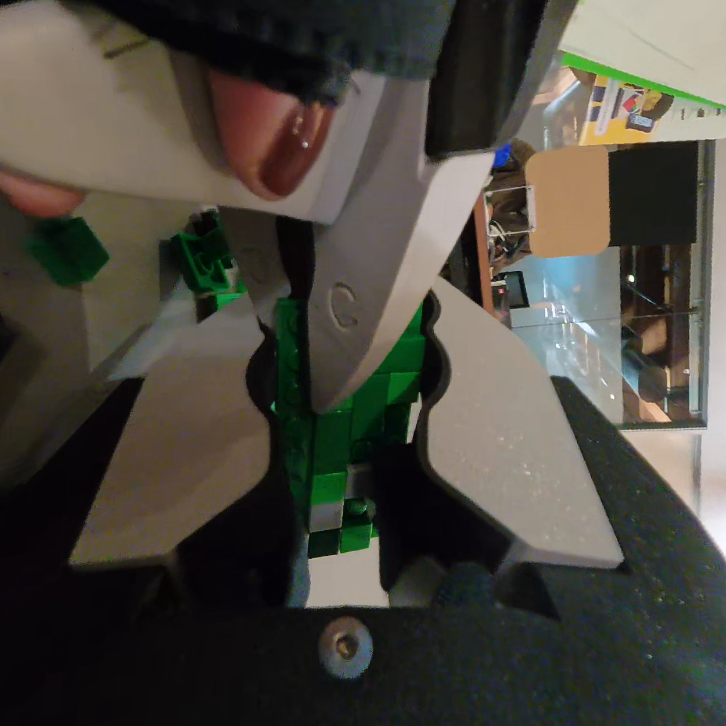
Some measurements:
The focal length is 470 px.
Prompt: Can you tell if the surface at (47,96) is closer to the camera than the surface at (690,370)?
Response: yep

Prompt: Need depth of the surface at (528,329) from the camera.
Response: roughly 12.6 feet

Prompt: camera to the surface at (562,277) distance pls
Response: roughly 12.0 feet

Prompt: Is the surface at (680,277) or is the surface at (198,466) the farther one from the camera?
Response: the surface at (680,277)

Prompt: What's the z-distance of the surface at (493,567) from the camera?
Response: roughly 0.2 feet

